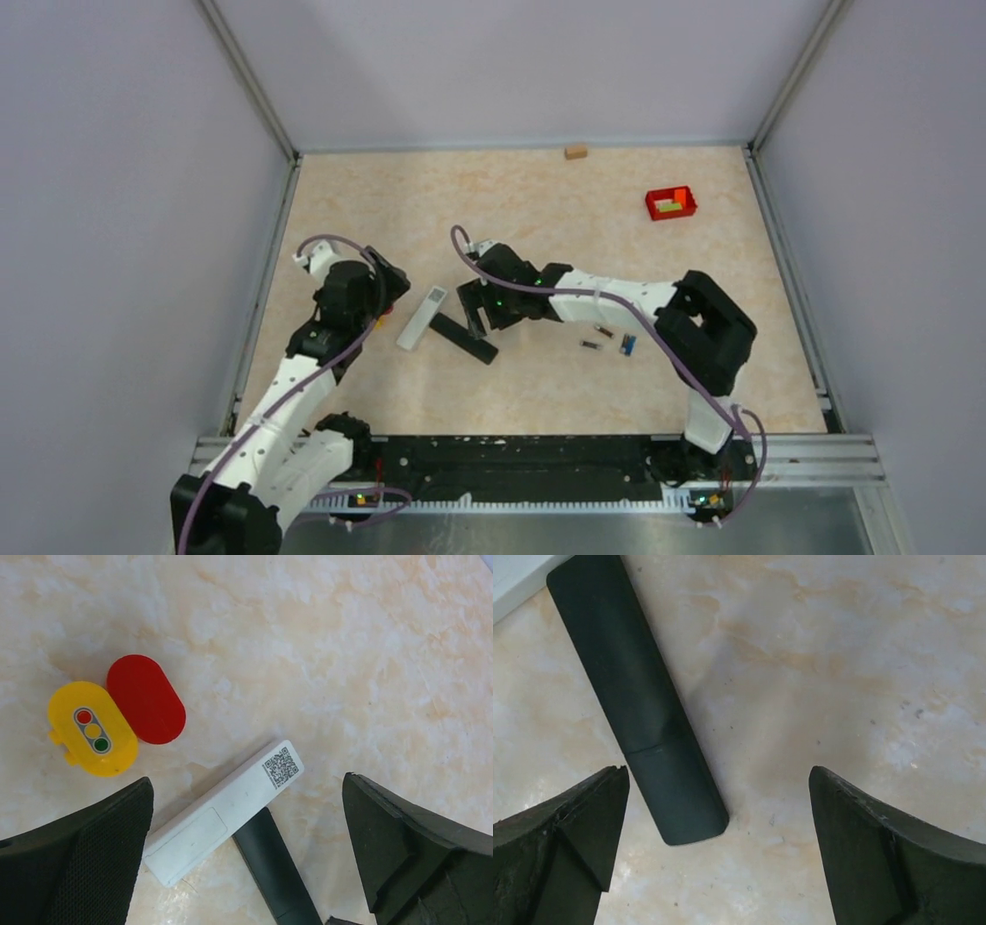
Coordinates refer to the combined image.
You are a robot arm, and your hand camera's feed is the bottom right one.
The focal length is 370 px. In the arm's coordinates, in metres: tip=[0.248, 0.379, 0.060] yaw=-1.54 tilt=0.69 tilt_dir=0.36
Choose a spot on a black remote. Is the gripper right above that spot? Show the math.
Black remote: pixel (634, 694)
Where the gripper would land: (737, 745)
Error right in the picture: about -0.046 m
Error up in the picture: about 0.026 m
Picture right, in the arm's axes = (cos(yaw), sin(yaw)) = (cos(-1.54), sin(-1.54)) = (0.031, -1.000)
Picture up, in the arm's axes = (-sin(yaw), cos(yaw)) = (1.000, 0.031)
Move = error right * picture right + error up * picture up = -0.046 * (0.031, -1.000) + 0.026 * (1.000, 0.031) = (0.025, 0.047) m
Goal = tip + move = (0.248, 0.379) + (0.025, 0.047) = (0.273, 0.426) m
Distance to move = sqrt(0.025^2 + 0.047^2) = 0.053 m
Lined up (within 0.02 m)? 0.053 >= 0.02, so no
